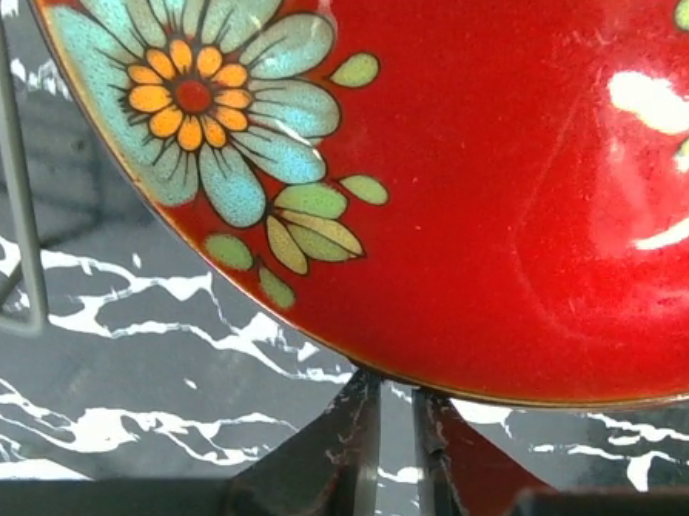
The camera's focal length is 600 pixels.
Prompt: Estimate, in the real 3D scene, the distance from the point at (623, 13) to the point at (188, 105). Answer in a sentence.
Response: From the point at (623, 13) to the point at (188, 105) it is 2.8 inches.

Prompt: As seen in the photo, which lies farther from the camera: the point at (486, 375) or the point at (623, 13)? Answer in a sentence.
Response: Of the point at (486, 375) and the point at (623, 13), the camera is farther from the point at (486, 375).

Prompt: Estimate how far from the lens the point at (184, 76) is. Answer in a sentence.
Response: The range from the camera to the point at (184, 76) is 4.2 inches.

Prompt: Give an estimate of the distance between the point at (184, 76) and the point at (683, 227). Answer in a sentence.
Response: The distance from the point at (184, 76) to the point at (683, 227) is 3.5 inches.

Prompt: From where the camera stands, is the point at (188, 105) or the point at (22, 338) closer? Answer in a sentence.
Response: Looking at the point at (188, 105) and the point at (22, 338), the camera sits closer to the point at (188, 105).

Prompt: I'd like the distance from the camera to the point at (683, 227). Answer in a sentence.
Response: The point at (683, 227) appears at a camera distance of 4.0 inches.

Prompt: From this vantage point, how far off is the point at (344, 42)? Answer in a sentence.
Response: The camera is separated from the point at (344, 42) by 4.0 inches.

